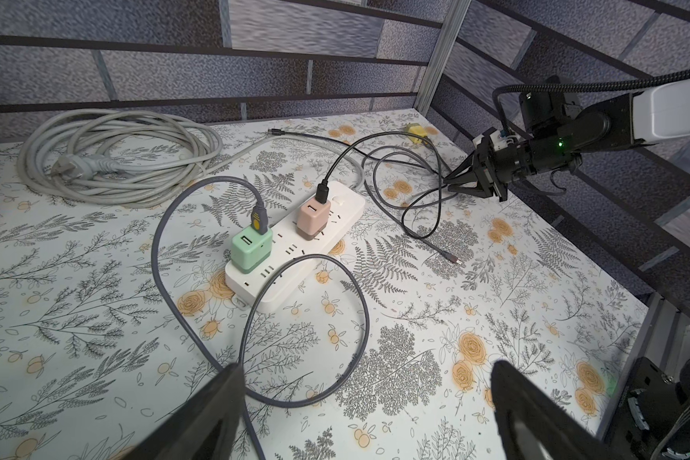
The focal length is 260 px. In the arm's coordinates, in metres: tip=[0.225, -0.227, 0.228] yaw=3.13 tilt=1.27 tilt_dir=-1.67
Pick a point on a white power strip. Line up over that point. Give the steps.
White power strip: at (291, 245)
Where the gripper would land: (306, 455)
Gap right in the picture ≈ -0.052 m
Gap up in the picture ≈ 0.195 m
Picture right, in the arm's axes = (cos(yaw), sin(yaw)) = (cos(3.13), sin(3.13)) = (-1.000, 0.012)
Picture up, in the arm's axes = (-sin(yaw), cos(yaw)) = (-0.012, -1.000)
Move = gap right * picture right + gap up * picture up = -0.052 * (-1.000, 0.012) + 0.195 * (-0.012, -1.000) = (0.050, -0.196) m
New position = tip + move = (0.225, -0.227) + (0.050, -0.196) = (0.275, -0.423) m
Length of the move = sqrt(0.050^2 + (-0.196)^2) = 0.202 m
Lined up already (within 0.02 m)? 0.202 >= 0.02, so no
